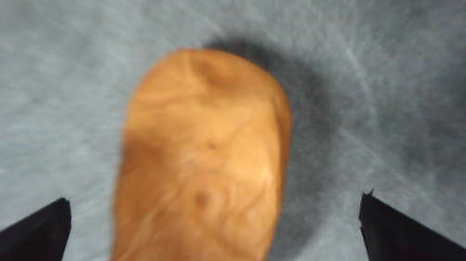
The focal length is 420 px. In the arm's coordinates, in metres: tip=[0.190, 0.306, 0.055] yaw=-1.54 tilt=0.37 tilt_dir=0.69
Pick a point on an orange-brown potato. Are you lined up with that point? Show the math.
Orange-brown potato: at (200, 187)
Where the gripper would land: (218, 210)
Gap right in the image ≈ -0.005 m
Gap up in the image ≈ 0.007 m
Image right, in the arm's axes = (cos(yaw), sin(yaw)) = (cos(-1.54), sin(-1.54)) = (0.031, -1.000)
Image up, in the arm's axes = (-sin(yaw), cos(yaw)) = (1.000, 0.031)
Move = gap right × image right + gap up × image up = -0.005 × (0.031, -1.000) + 0.007 × (1.000, 0.031) = (0.007, 0.005) m
New position = tip + move = (0.190, 0.306) + (0.007, 0.005) = (0.197, 0.311) m
Distance to move = √(0.007² + 0.005²) = 0.009 m
Lined up (within 0.02 m)? 0.009 < 0.02, so yes
